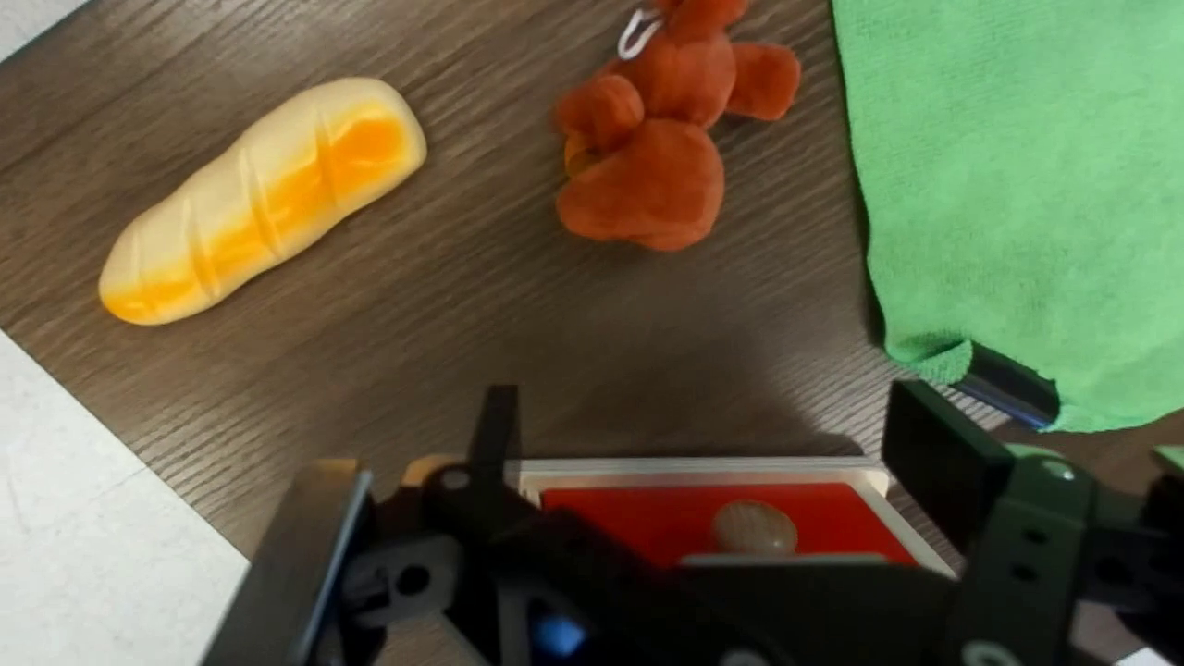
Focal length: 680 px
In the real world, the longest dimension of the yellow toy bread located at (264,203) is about 10.2 cm.
